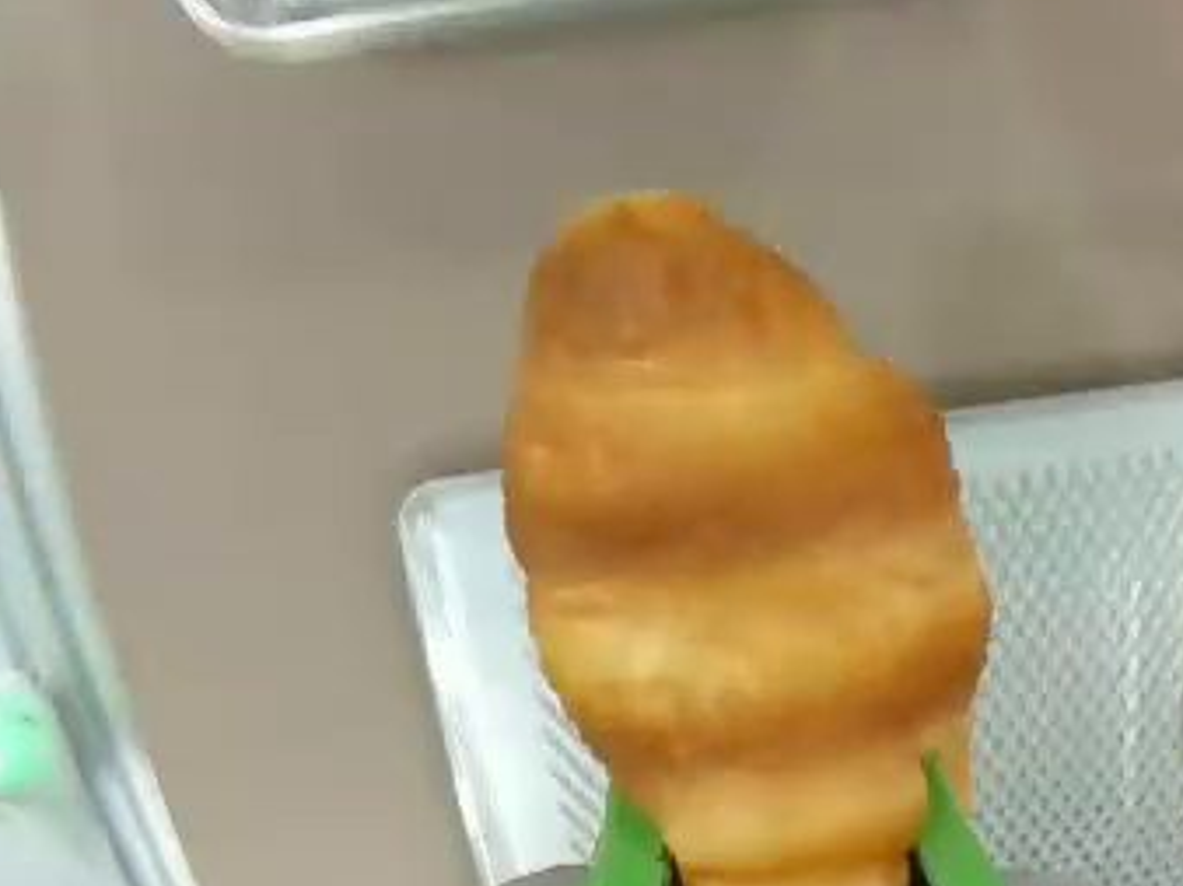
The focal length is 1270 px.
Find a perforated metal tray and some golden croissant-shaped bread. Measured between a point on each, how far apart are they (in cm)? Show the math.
Perforated metal tray: at (1135, 516), depth ~ 39.6 cm
Golden croissant-shaped bread: at (761, 607), depth ~ 11.1 cm
Offset across the image ~ 11.6 cm
Depth offset = 39.6 - 11.1 = 28.5 cm
Distance = sqrt(offset across the image**2 + depth offset**2) = sqrt(11.6**2 + 28.5**2) = 30.8 cm
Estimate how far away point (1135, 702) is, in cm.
41.8
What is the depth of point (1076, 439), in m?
0.385
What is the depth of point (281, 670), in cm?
37.9
